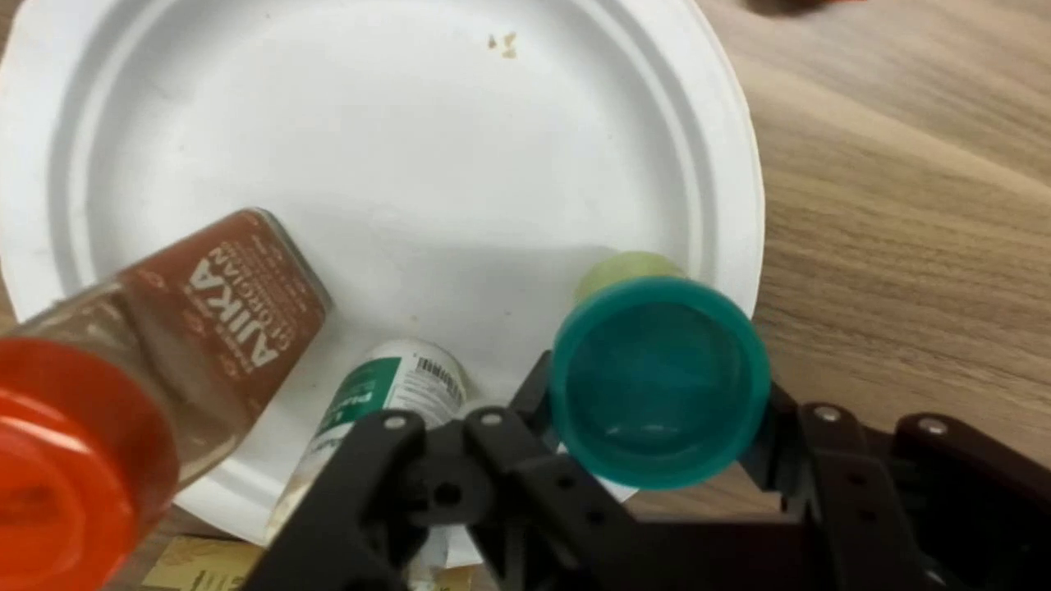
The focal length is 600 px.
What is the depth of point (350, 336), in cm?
20.1
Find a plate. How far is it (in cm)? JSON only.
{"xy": [476, 142], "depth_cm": 18.2}
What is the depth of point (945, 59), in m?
0.182
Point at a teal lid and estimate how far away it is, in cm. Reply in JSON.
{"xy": [658, 391], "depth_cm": 14.7}
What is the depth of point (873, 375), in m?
0.216
